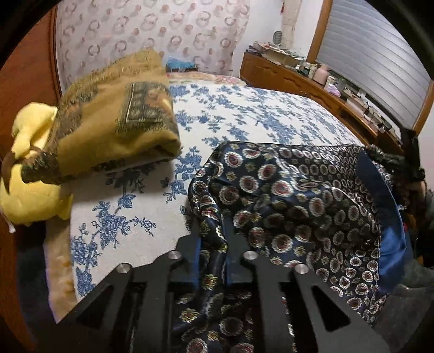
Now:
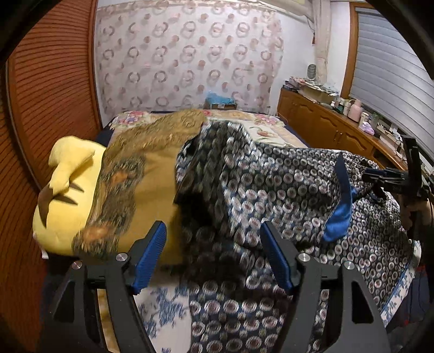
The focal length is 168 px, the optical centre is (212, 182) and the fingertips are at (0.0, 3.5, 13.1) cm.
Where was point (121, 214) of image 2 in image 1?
[69, 130]
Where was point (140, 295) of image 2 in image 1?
[82, 214]
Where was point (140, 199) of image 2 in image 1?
[88, 112]
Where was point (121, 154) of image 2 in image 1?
[76, 94]
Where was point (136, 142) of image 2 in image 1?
[91, 81]
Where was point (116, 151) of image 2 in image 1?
[72, 92]
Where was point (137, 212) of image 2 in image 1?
[85, 121]
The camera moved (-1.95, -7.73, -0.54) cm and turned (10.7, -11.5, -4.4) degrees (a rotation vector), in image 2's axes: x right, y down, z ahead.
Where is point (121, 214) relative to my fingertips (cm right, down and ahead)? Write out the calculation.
Same point in image 1: (69, 130)
Lens distortion: too large to triangulate
Estimated depth ≈ 17.1 cm
Right of the camera ≈ -10.6 cm
Down from the camera ≈ 3.6 cm
From the fingertips = (right, down, depth) − fingertips = (-10.6, 3.6, 17.1) − (0.0, 3.5, 13.1) = (-10.6, 0.1, 4.0) cm
Is that point where the fingertips would close? no
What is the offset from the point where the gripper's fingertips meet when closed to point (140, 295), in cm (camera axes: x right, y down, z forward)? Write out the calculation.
Same point in image 1: (82, 214)
Lens distortion: too large to triangulate
Estimated depth ≈ 13.9 cm
Right of the camera ≈ -7.8 cm
Down from the camera ≈ 12.1 cm
From the fingertips = (right, down, depth) − fingertips = (-7.8, 12.1, 13.9) − (0.0, 3.5, 13.1) = (-7.8, 8.6, 0.8) cm
Is that point where the fingertips would close? no
